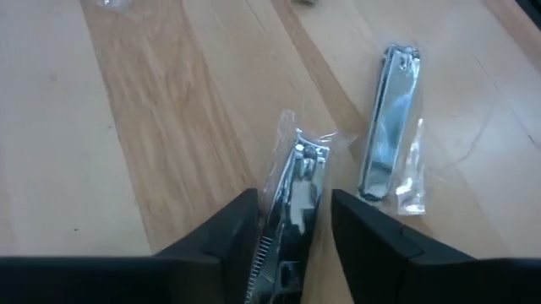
Question: In the eye-in-hand camera, how far vertically is the wrapped silver nail clipper located at (296, 190) from the gripper's approach line? (in cm) Digits only. Positive means down.
Answer: -1.3

Question: L/R offset to the wrapped silver nail clipper located at (296, 190) from the tips? (in cm) Digits only. Use signs: + is right.
Answer: -0.2

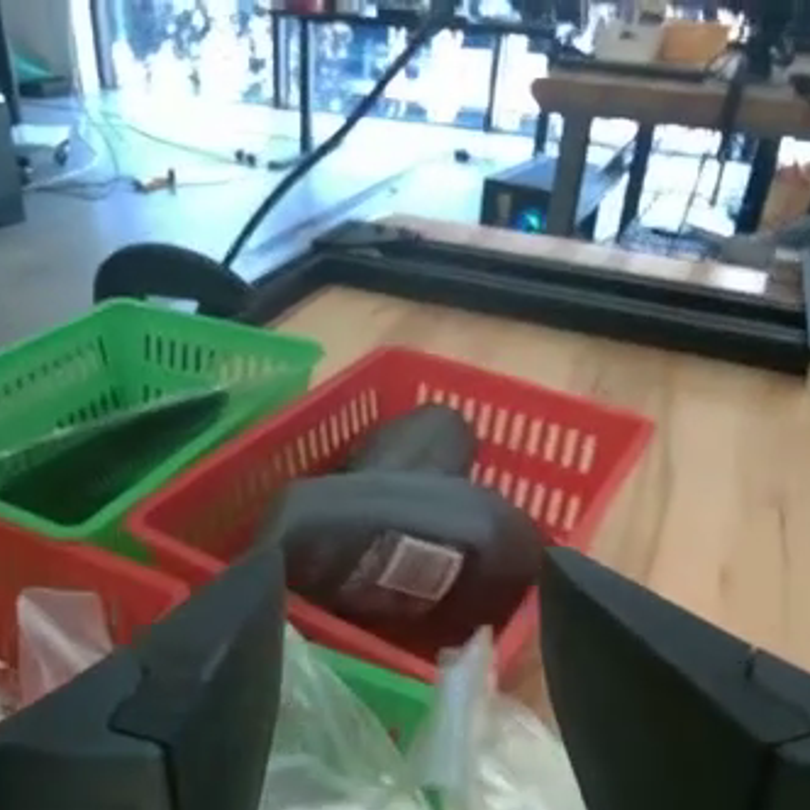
Question: In the eye-in-hand camera, how far vertically is the white plastic-wrapped packet located at (396, 794) from the gripper's approach line? (in cm) Digits only. Use signs: + is down.
Answer: 6.2

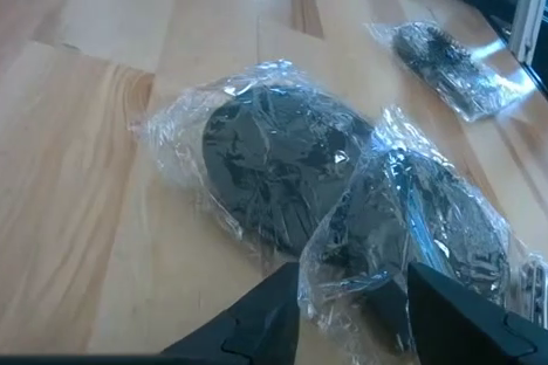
Question: In the eye-in-hand camera, how far vertically is the wrapped black disc located at (423, 234) from the gripper's approach line? (in cm) Digits only. Count down as positive.
Answer: -0.7

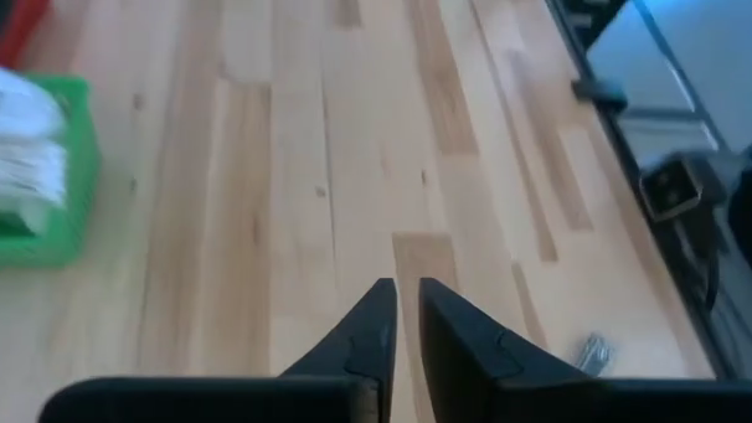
Question: In the eye-in-hand camera, how far vertically is the sachet from the gripper's approach line? (in cm) Digits only. Positive means down.
Answer: 12.4

